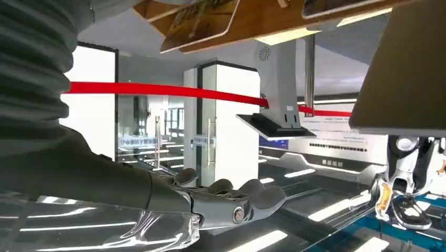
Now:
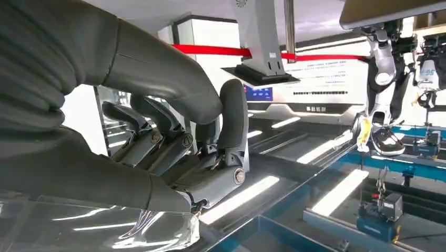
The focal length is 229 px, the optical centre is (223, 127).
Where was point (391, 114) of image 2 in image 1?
[414, 183]
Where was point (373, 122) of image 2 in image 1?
[394, 189]
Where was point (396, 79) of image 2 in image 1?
[419, 146]
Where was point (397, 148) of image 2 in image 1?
[421, 222]
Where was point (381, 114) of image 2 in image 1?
[402, 181]
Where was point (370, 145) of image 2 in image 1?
[390, 213]
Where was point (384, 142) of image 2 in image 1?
[406, 212]
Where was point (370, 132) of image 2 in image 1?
[390, 199]
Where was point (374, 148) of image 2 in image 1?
[395, 217]
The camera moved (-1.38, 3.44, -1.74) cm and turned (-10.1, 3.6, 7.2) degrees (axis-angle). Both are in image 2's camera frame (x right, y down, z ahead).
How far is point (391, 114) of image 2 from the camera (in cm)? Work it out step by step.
In image 1: (414, 183)
Lens distortion: small
With the camera's turn undone = (414, 183) rotated by (10.1, -3.6, -7.2) degrees = (390, 118)
Parallax in y = 118 − 114 = 4 px, too small to triangulate
Estimated depth ≈ 162.3 cm
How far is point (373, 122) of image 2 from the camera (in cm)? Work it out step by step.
In image 1: (394, 189)
Lens distortion: small
With the camera's turn undone = (394, 189) rotated by (10.1, -3.6, -7.2) degrees = (373, 126)
Parallax in y = 126 − 122 = 4 px, too small to triangulate
Estimated depth ≈ 167.0 cm
